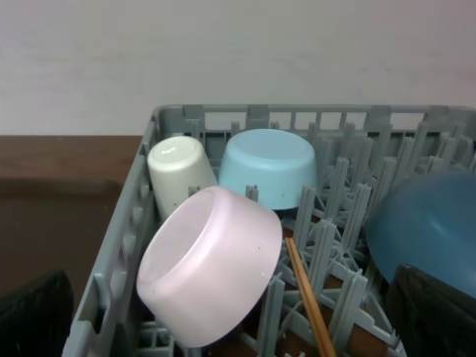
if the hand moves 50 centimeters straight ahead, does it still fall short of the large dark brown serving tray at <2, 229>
Nope
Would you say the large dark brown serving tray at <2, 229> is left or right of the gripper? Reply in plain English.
From the hand's current position, the large dark brown serving tray at <2, 229> is to the left.
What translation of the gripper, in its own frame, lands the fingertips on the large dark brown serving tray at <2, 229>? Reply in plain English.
Using the gripper's own axes, the move from the fingertips to the large dark brown serving tray at <2, 229> is 26.0 centimeters left, 13.8 centimeters down and 23.7 centimeters forward.
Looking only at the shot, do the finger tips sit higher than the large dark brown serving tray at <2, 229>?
Nope.
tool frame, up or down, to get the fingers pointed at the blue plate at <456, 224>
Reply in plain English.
To aim directly at the blue plate at <456, 224>, the end effector must shift, in its own frame, down.
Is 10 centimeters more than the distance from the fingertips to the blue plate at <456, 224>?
Nope
